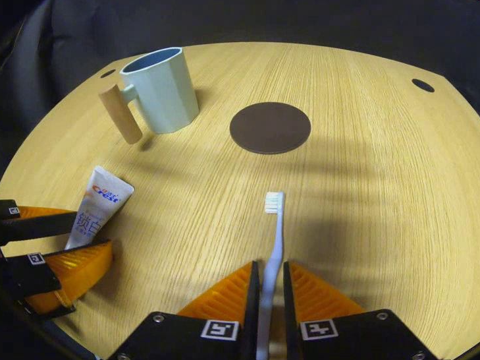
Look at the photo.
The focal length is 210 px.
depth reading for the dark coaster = 9 inches
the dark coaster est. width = 4 inches
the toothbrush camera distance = 7 inches
